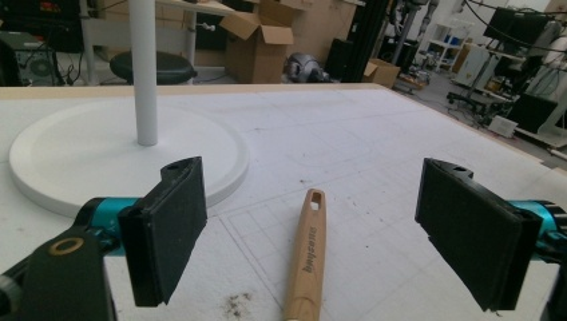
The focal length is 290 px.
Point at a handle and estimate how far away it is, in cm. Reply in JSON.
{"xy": [306, 257], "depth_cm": 19.9}
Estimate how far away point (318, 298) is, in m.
0.18
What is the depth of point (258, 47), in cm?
219.9
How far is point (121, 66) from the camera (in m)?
1.09
